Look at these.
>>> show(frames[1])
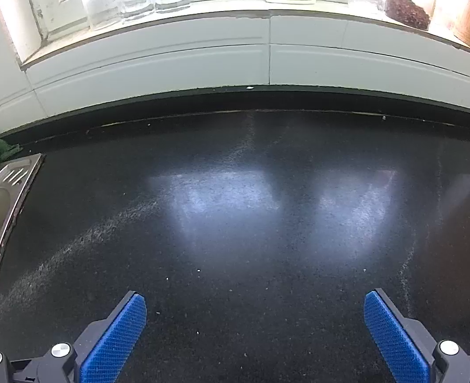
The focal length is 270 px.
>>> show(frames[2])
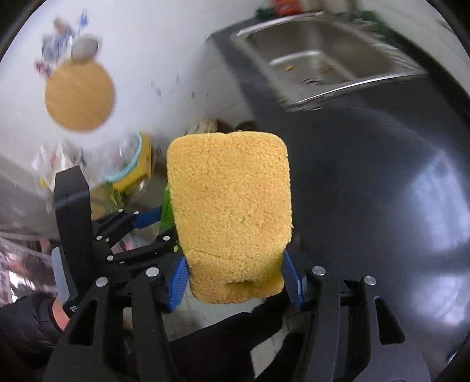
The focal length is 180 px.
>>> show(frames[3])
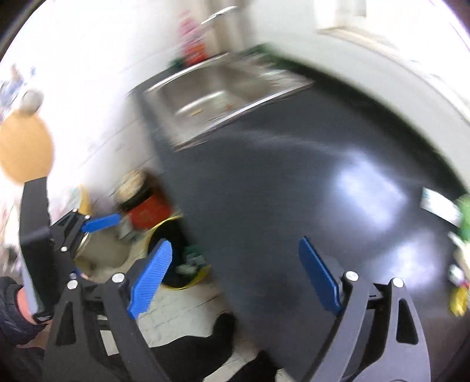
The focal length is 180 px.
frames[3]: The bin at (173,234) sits 65.6 centimetres from the camera.
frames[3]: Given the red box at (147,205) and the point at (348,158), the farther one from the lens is the red box at (147,205).
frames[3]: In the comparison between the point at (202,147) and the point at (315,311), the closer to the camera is the point at (315,311).
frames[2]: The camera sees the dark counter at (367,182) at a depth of 16.3 centimetres.
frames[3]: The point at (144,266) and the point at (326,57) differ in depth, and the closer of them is the point at (144,266).
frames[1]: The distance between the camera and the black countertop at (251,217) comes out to 31.4 centimetres.
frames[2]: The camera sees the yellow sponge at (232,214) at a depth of 8.9 centimetres.
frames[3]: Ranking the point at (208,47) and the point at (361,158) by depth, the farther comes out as the point at (208,47).
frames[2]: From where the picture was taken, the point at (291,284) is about 7.7 centimetres away.
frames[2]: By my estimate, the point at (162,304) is 6.2 centimetres from the camera.
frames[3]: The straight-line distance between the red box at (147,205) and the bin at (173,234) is 43.1 centimetres.
